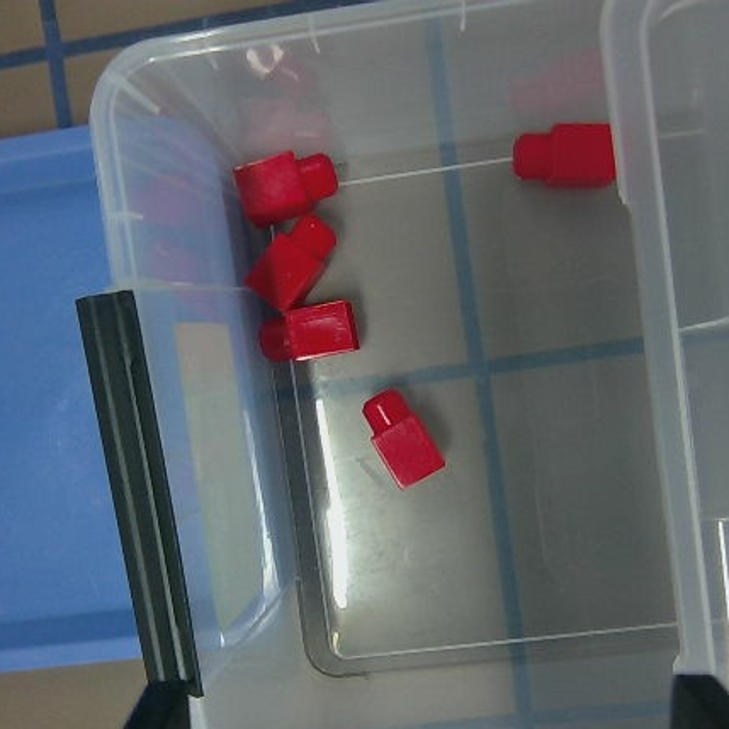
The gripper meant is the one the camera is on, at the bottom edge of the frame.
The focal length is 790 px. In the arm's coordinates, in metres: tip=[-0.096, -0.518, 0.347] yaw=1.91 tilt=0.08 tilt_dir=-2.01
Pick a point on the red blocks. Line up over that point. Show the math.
Red blocks: pixel (403, 435)
Spot straight below the gripper: (419, 475)
Offset right in the picture ≈ -0.010 m
Offset up in the picture ≈ 0.024 m
Picture right, in the arm's axes = (cos(yaw), sin(yaw)) = (cos(1.91), sin(1.91)) = (-0.333, 0.943)
Picture up, in the arm's axes = (-sin(yaw), cos(yaw)) = (-0.943, -0.333)
Move = offset right × picture right + offset up × picture up = -0.010 × (-0.333, 0.943) + 0.024 × (-0.943, -0.333) = (-0.019, -0.017) m
Goal = tip + move = (-0.096, -0.518) + (-0.019, -0.017) = (-0.115, -0.535) m
Length of the move = √((-0.019)² + (-0.017)²) = 0.025 m
Already lined up (within 0.02 m)? 0.025 ≥ 0.02, so no
